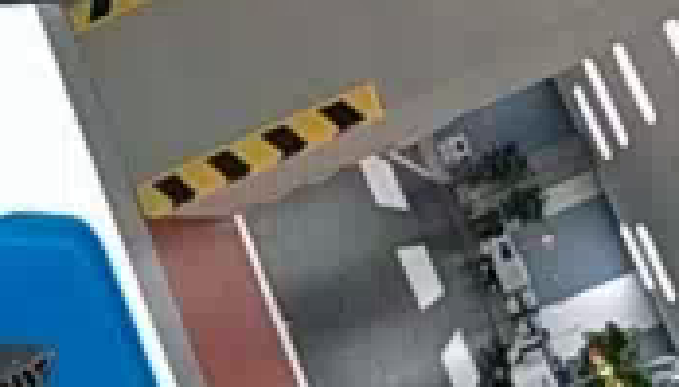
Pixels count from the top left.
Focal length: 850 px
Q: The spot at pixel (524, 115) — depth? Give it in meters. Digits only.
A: 9.77
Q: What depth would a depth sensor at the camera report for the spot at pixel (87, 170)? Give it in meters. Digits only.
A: 0.67
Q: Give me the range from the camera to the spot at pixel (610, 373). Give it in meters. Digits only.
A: 9.12
